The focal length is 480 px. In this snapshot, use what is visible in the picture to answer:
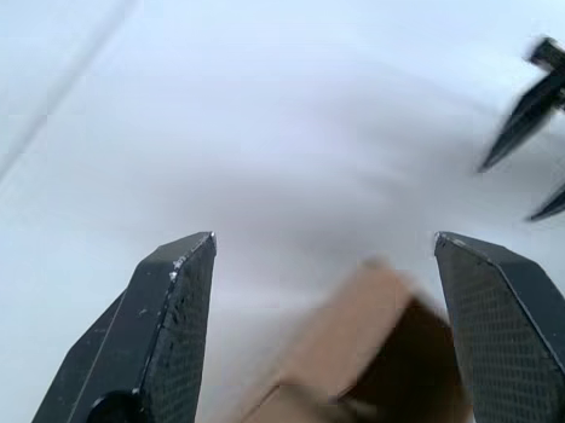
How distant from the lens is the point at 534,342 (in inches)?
2.44

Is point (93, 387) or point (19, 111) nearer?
point (93, 387)

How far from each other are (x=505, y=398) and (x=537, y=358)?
0.040 ft

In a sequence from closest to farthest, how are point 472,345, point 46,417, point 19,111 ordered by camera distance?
point 46,417 < point 472,345 < point 19,111

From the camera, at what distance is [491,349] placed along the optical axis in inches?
2.94

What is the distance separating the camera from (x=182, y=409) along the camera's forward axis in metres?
0.070

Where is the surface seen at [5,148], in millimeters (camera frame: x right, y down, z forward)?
(-152, -35, 258)

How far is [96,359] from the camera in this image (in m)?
0.061

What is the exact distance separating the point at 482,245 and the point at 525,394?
29mm

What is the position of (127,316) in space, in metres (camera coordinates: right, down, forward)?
(-0.021, 0.014, 0.066)

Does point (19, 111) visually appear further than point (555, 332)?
Yes

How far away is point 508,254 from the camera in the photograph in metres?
0.079

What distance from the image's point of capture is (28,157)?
10.21 inches

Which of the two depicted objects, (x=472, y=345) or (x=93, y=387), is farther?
(x=472, y=345)

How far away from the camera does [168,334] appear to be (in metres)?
0.066

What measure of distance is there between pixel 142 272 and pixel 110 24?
0.298m

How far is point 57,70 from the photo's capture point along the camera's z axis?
291 mm

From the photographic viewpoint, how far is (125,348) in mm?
62

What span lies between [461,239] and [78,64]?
281mm

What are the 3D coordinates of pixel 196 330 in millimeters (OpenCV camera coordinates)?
(-14, 20, 80)

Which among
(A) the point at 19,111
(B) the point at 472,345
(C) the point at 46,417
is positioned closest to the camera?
(C) the point at 46,417
